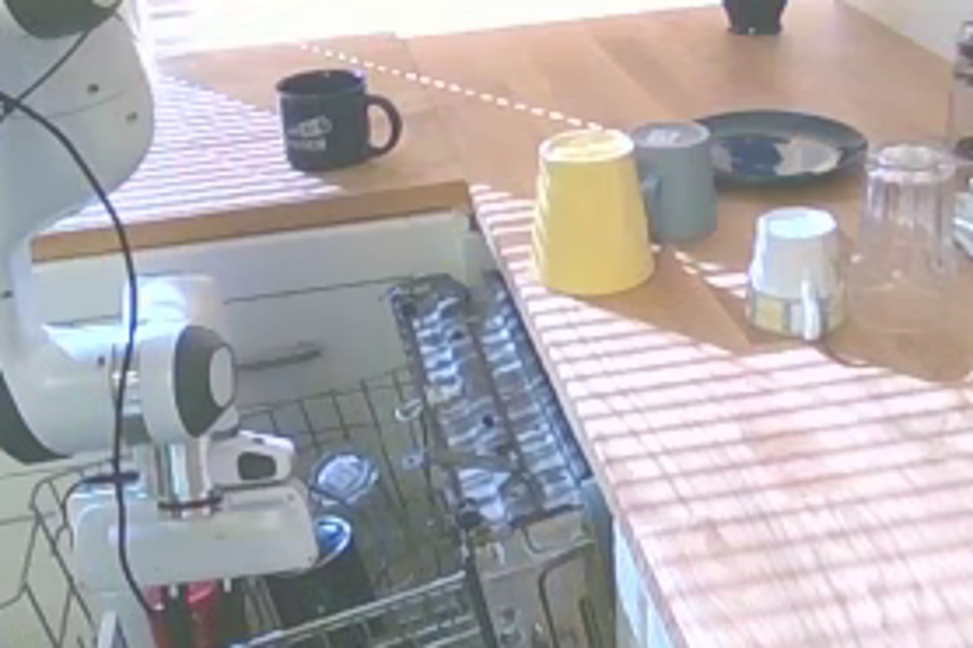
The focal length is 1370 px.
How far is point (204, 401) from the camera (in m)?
1.025
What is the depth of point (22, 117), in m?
0.870
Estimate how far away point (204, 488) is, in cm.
112.1
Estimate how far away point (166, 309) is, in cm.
105.9
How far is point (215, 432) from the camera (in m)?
1.116
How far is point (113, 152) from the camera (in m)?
0.895
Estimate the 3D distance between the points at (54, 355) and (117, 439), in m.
0.078
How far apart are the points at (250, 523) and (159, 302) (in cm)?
20.5
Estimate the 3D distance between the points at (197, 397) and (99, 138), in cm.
23.0
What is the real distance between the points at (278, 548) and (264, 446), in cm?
8.7
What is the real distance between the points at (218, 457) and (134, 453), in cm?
7.0
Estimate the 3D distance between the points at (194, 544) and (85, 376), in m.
0.203
